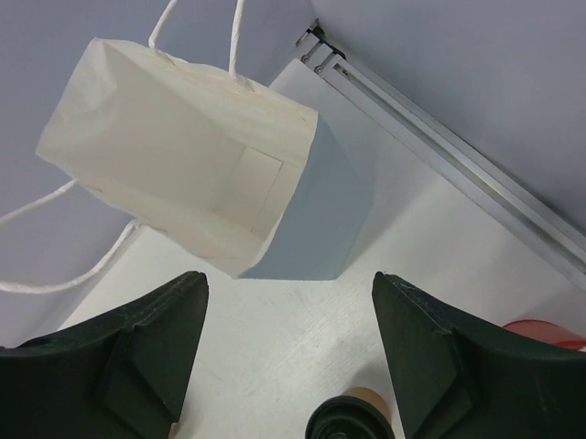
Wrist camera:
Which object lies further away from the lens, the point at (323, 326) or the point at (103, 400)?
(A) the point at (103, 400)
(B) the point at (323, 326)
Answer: B
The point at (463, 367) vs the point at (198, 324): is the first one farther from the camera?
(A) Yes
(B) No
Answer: B
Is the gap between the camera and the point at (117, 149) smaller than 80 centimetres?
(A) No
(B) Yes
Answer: B
